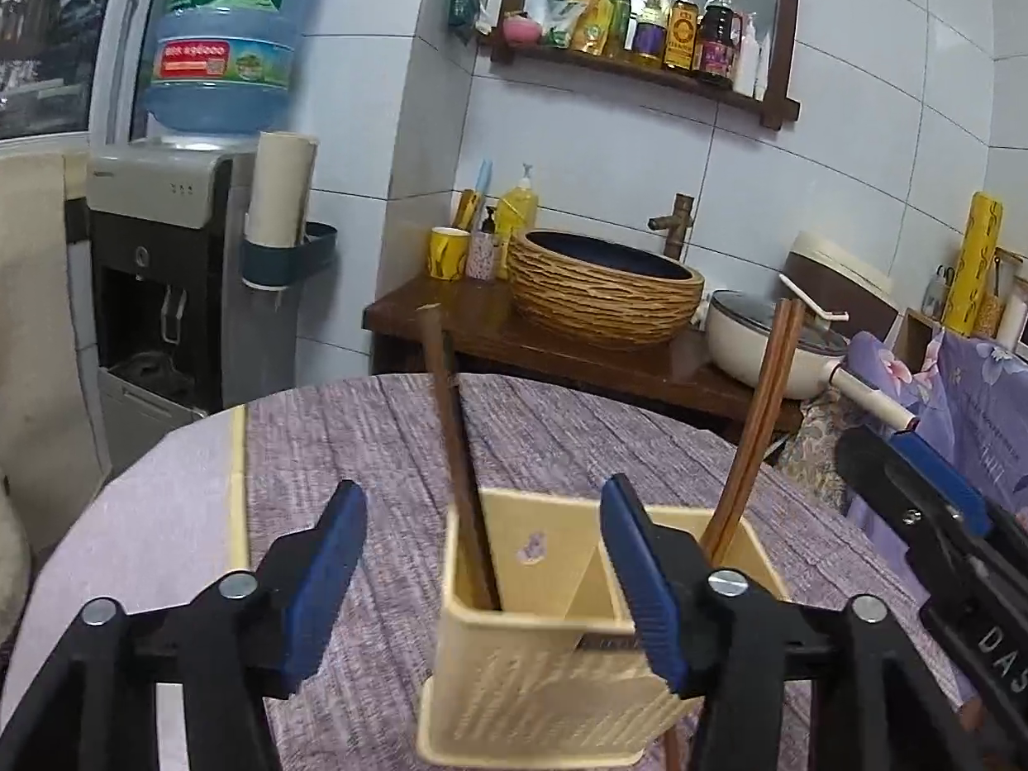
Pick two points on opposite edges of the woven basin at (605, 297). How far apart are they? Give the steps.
Actual span ≈ 35.0 cm
Edges: (506, 270), (692, 316)
Span in pixels = sqrt((692 - 506)^2 + (316 - 270)^2) = 192 px
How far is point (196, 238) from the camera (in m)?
0.631
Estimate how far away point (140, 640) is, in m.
0.062
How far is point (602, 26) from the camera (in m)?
0.923
